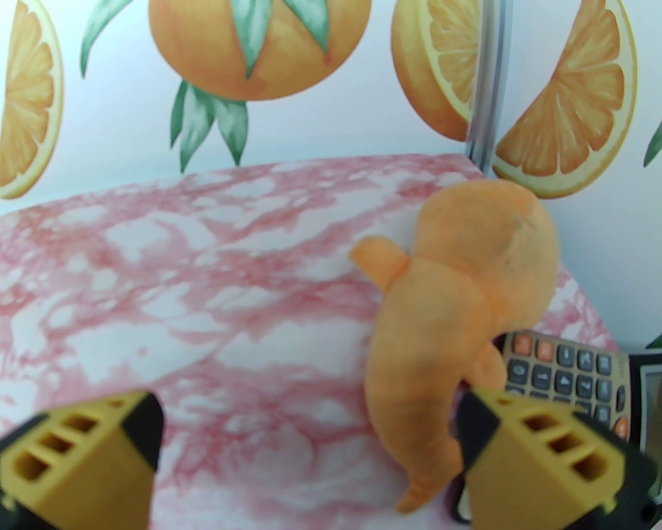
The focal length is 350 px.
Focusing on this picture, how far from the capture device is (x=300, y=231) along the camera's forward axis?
0.322 meters

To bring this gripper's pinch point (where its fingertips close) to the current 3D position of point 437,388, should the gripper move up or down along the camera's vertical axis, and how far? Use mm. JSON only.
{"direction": "down", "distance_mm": 21}

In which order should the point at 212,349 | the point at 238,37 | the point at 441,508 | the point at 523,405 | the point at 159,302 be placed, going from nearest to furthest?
the point at 523,405 < the point at 441,508 < the point at 212,349 < the point at 159,302 < the point at 238,37

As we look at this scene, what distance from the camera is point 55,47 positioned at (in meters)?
0.287

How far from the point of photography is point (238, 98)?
15.48 inches

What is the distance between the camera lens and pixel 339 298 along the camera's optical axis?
0.846 ft

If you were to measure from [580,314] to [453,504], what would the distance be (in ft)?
0.662

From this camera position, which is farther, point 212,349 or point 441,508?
point 212,349

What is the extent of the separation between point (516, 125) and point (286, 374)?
1.356 ft

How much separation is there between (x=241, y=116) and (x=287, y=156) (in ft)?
0.272

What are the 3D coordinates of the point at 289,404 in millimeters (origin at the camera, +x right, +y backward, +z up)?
(-13, -194, -93)

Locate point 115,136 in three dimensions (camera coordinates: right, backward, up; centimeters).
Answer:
(-26.6, -39.5, 15.3)

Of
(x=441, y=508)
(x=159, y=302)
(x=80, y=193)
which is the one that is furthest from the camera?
(x=80, y=193)

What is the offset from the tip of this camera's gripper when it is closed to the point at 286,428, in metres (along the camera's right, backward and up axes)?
(-0.016, -0.092, -0.055)

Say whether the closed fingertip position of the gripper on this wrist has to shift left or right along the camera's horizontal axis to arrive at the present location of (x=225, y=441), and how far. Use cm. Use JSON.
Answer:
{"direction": "left", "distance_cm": 5.2}

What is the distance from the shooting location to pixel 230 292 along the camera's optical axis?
0.265 metres

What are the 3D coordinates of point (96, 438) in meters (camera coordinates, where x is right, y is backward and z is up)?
(-0.050, -0.058, -0.044)

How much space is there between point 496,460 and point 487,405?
0.016 m

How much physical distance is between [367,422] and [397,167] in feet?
1.037

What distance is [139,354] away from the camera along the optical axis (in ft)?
0.717

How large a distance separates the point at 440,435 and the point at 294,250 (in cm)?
19.8

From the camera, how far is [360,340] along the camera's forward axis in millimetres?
228

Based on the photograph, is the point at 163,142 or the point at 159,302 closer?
the point at 159,302

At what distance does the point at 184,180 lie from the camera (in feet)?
1.338

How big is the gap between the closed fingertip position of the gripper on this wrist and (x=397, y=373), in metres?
0.085

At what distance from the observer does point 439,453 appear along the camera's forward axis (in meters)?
0.141

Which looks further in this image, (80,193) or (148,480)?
(80,193)
